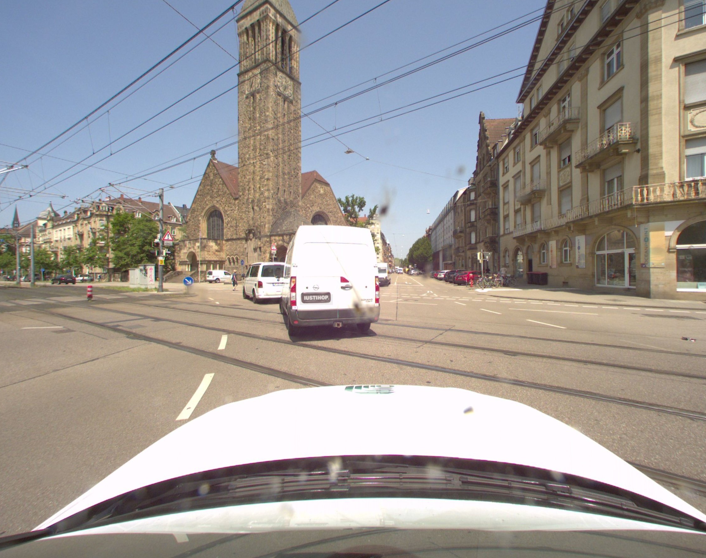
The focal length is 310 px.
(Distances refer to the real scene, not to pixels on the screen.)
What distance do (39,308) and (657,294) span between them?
28.8 meters

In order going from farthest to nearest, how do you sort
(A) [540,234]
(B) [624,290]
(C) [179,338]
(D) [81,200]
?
(A) [540,234], (D) [81,200], (B) [624,290], (C) [179,338]

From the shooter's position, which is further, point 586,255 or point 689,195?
point 586,255

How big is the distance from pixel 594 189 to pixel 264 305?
2130 centimetres

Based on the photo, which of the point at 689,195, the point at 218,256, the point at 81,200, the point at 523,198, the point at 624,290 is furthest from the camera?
the point at 218,256

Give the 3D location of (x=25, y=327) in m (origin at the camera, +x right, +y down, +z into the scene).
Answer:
(-9.44, 1.35, 9.25)

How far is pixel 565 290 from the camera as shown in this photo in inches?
779

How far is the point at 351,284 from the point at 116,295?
2154 centimetres

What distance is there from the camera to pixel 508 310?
11.6 m

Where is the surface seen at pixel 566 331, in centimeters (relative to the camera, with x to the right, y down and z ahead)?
(515, 126, 720)

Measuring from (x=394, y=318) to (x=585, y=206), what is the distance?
18564mm

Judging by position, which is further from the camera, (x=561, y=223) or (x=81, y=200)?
(x=561, y=223)

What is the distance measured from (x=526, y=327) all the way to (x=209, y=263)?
4945 cm

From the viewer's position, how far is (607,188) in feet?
58.8

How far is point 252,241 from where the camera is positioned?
46756 mm

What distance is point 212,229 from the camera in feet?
176

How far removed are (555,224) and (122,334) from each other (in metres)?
27.9

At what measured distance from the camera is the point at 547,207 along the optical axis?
956 inches

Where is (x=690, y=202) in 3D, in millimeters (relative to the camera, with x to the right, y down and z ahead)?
(15633, -3511, 13410)

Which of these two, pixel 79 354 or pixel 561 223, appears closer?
pixel 79 354

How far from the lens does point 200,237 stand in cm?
5459

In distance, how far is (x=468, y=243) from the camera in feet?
165

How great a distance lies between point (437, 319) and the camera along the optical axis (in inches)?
366
